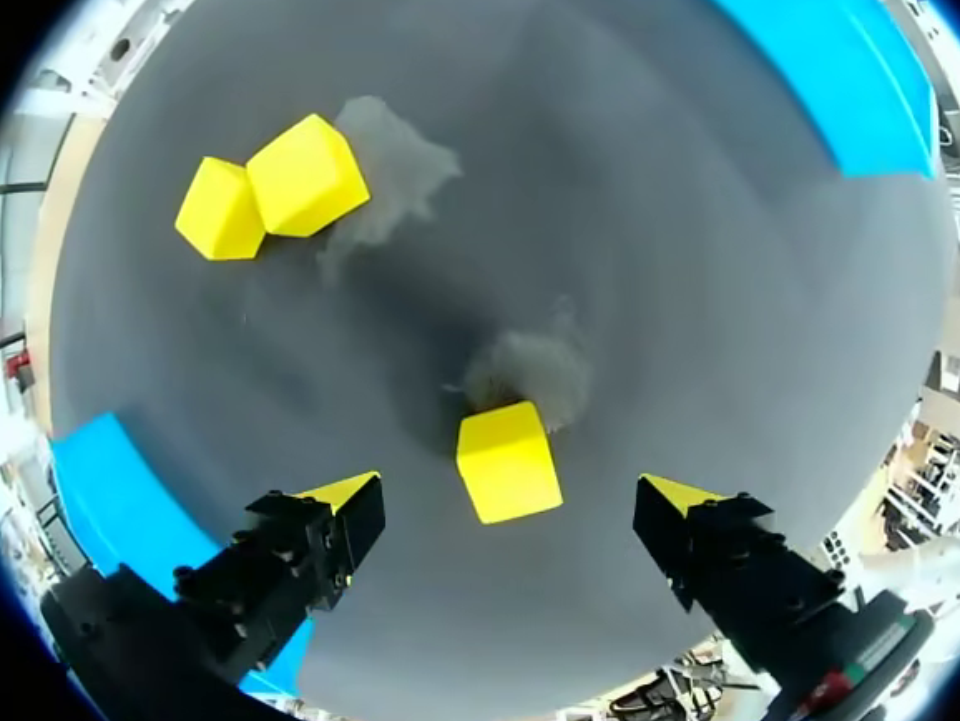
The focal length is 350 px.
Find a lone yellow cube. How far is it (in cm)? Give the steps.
Position in the image: (509, 462)
Edge pixels: (460, 475), (550, 452)
Size in pixels = √((550 − 460)² + (475 − 452)²) = 93 px
Physical size ≈ 3.0 cm
Distance from the camera = focal length × physical size / size in pixels = 350 × 3.0 / 93 = 11.3 cm
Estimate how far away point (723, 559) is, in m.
0.054
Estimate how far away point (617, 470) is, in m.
0.147
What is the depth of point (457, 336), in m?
0.128
